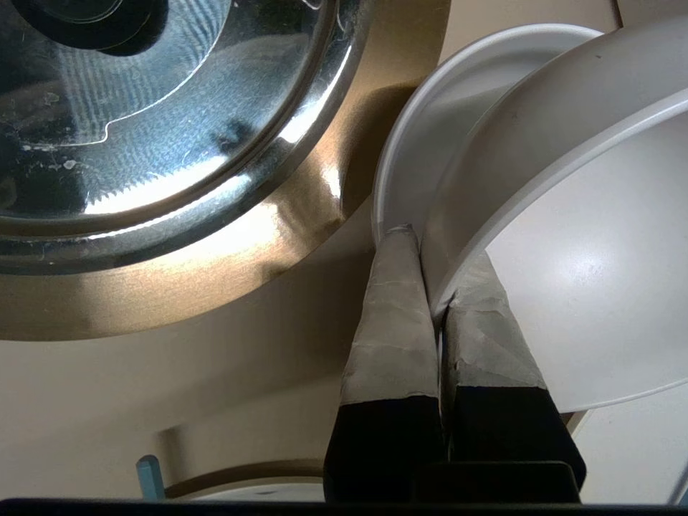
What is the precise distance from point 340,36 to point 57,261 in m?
0.125

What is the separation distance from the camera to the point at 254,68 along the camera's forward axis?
0.163 meters

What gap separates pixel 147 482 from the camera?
189mm

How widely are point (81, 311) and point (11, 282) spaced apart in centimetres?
2.3

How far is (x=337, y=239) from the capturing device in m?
0.186

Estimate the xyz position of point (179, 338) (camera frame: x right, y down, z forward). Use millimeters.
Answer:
(-63, 31, 186)

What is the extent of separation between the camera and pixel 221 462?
0.644ft

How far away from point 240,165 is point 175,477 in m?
0.129

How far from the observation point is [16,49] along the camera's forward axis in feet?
0.505

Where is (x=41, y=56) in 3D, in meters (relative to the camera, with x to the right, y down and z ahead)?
(-0.094, -0.063, 0.155)

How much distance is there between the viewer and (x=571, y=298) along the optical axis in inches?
7.07

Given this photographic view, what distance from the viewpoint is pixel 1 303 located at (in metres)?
0.171

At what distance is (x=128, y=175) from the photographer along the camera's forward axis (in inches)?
6.53

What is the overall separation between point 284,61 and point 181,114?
1.55 inches
